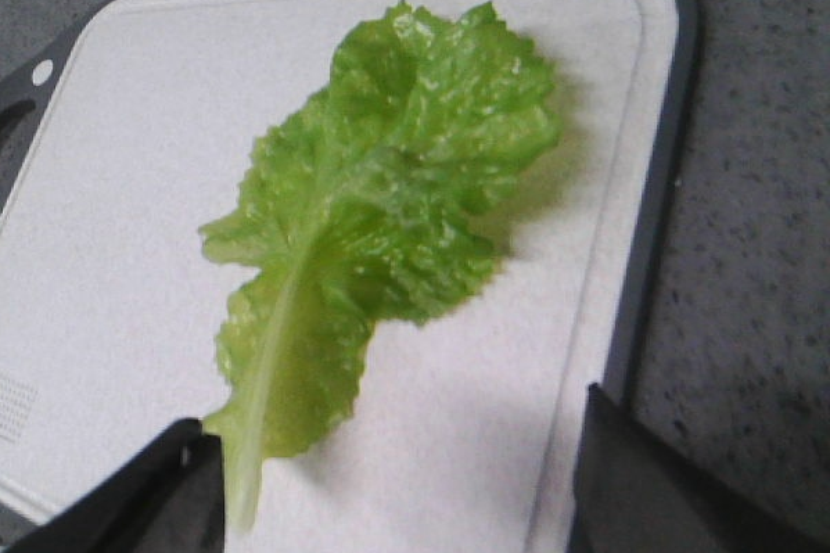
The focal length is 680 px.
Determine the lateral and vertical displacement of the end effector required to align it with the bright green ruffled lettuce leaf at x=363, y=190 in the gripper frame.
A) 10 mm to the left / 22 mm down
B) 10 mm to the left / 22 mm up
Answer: B
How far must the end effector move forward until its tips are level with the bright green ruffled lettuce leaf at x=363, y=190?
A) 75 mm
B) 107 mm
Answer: B
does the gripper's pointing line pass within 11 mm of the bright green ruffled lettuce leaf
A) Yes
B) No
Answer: B
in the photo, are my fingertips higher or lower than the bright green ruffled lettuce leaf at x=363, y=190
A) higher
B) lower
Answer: B
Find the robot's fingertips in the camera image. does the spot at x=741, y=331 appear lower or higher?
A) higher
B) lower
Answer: A
